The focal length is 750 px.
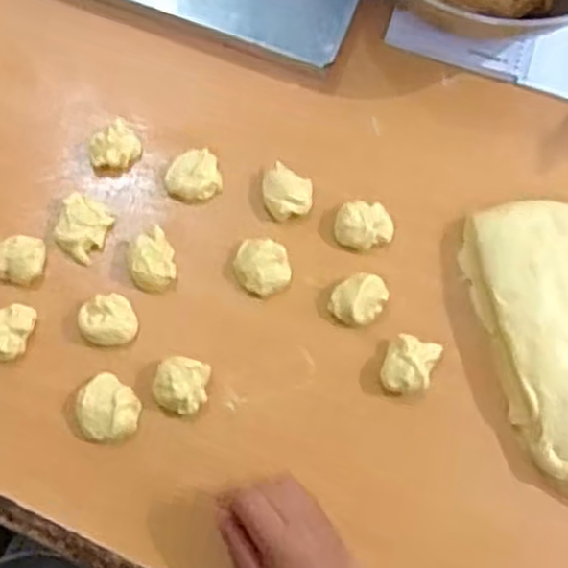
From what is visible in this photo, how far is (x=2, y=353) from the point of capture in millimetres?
595

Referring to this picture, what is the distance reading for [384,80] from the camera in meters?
0.718

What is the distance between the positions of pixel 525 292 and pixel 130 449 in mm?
335

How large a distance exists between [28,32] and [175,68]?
153 millimetres

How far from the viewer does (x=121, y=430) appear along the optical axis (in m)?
0.591

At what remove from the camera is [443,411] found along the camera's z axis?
2.078 feet

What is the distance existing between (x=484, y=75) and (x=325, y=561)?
463 millimetres

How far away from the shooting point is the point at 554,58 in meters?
0.749

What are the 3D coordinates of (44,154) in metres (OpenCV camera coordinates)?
(-0.221, -0.118, 0.663)

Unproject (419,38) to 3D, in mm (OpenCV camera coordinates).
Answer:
(133, -241, 732)

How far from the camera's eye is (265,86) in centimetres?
70.1

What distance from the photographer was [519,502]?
61.9cm

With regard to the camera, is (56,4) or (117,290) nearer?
(117,290)

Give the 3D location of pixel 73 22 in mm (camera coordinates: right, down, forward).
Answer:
(-208, -259, 699)

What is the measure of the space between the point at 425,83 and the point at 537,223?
6.80 inches

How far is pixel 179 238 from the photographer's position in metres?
0.657

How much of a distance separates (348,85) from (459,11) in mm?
129

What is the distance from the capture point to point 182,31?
0.714 meters

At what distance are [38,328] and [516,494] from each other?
1.288 ft

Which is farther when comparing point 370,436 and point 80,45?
point 80,45
